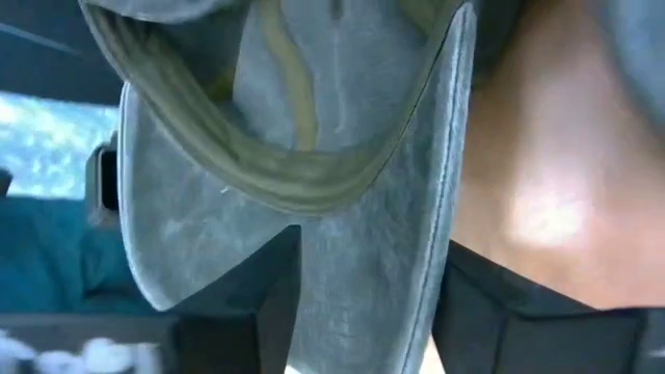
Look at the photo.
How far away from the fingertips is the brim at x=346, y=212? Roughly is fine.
2 centimetres.

